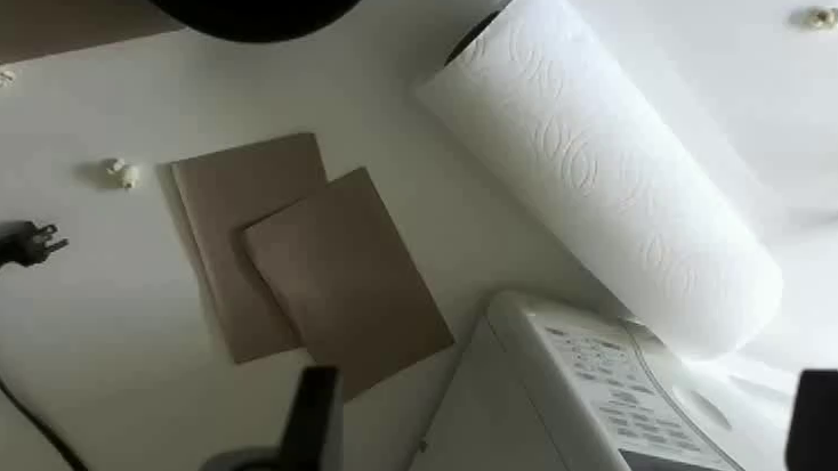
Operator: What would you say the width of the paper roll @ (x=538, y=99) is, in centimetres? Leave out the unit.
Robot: 9.9
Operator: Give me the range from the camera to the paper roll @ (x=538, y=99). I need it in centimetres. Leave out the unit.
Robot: 51.5
